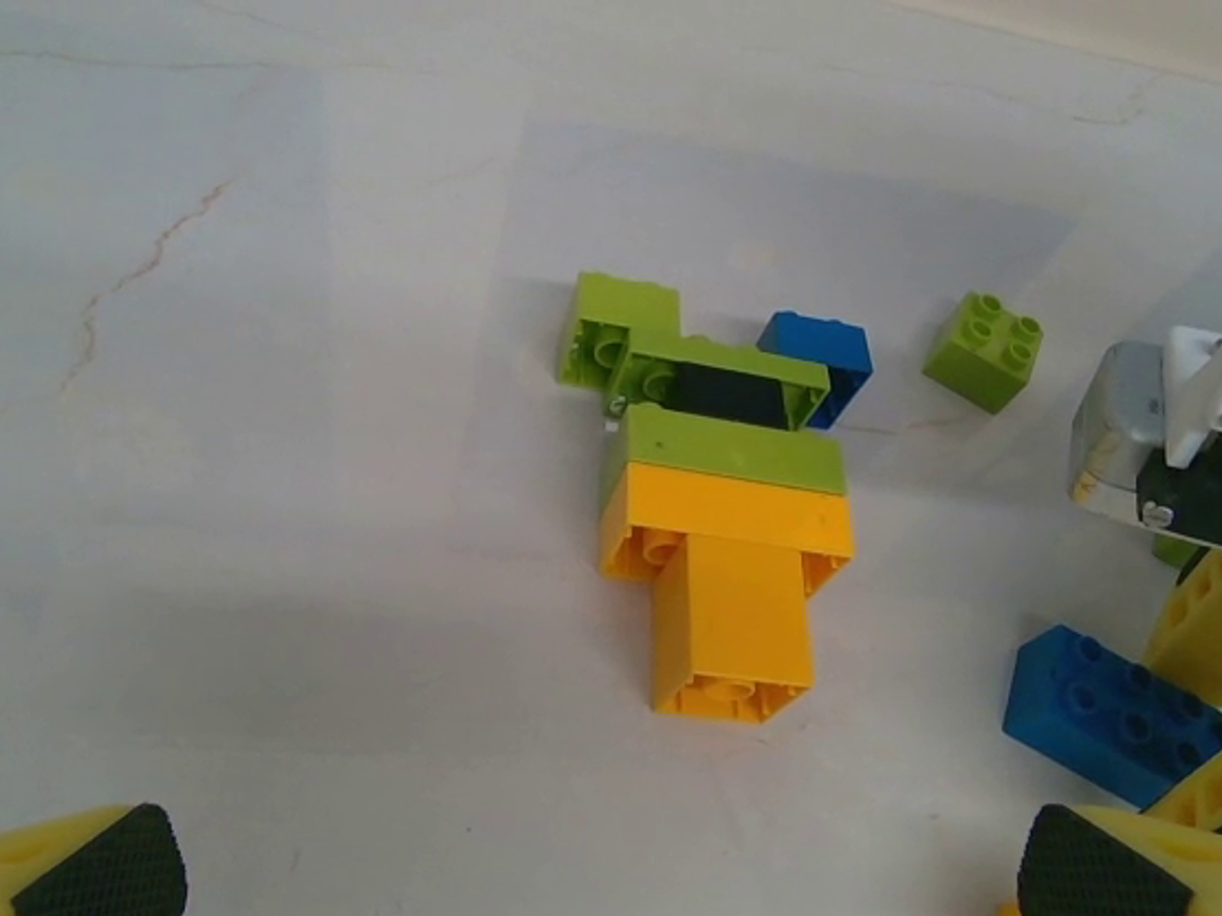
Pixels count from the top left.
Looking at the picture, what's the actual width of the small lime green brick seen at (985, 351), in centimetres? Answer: 3.4 centimeters.
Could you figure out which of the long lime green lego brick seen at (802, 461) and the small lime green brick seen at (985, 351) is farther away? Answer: The small lime green brick.
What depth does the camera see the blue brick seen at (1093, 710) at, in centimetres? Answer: 23.8 centimeters.
